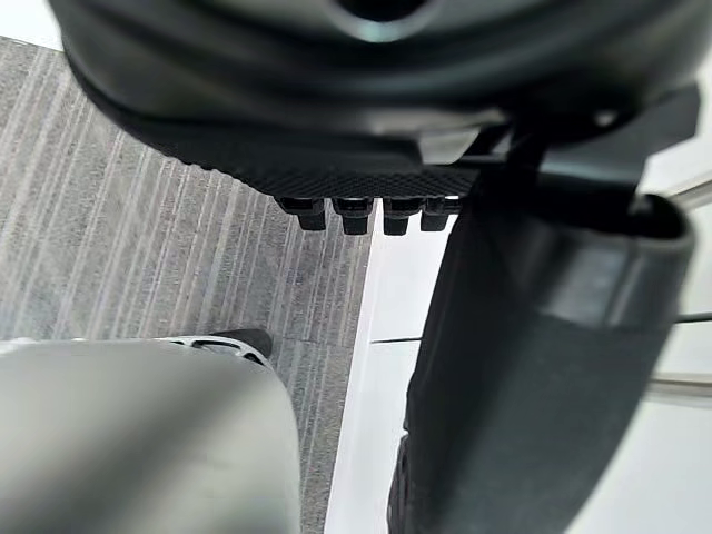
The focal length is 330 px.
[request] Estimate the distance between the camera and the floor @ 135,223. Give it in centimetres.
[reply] About 57.6 cm
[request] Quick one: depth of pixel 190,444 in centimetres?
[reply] About 12.1 cm
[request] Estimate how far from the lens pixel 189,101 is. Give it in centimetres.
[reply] About 5.2 cm
